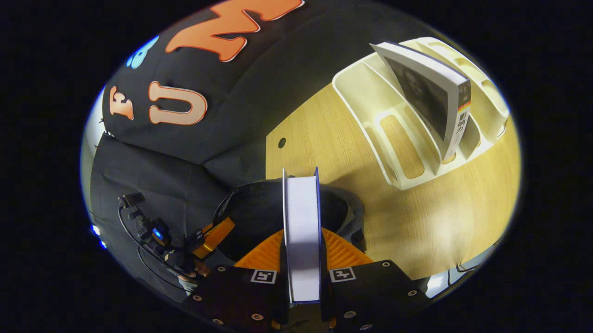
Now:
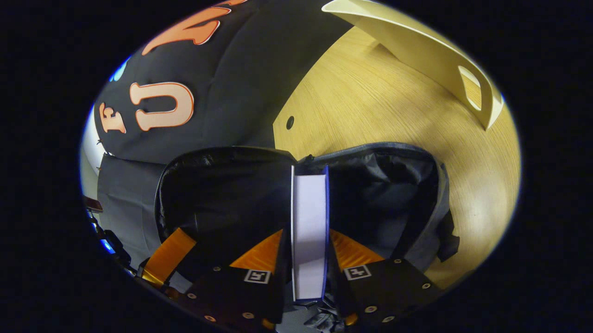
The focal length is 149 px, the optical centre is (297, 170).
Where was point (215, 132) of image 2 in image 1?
[217, 136]
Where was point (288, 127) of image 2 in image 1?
[279, 146]
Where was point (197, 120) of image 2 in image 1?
[204, 125]
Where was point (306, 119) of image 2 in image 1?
[295, 145]
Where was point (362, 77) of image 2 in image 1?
[342, 128]
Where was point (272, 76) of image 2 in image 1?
[276, 102]
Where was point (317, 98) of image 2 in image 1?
[306, 131]
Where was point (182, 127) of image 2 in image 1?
[189, 127]
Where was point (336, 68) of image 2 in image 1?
[327, 110]
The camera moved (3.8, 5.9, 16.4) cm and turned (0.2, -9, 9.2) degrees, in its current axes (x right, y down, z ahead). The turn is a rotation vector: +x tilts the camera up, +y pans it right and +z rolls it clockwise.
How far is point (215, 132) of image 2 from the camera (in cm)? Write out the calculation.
Match in image 1: (217, 136)
Lens distortion: too large to triangulate
Depth ≈ 61.0 cm
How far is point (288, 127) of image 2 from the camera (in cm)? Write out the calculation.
Match in image 1: (279, 146)
Lens distortion: too large to triangulate
Depth ≈ 53.4 cm
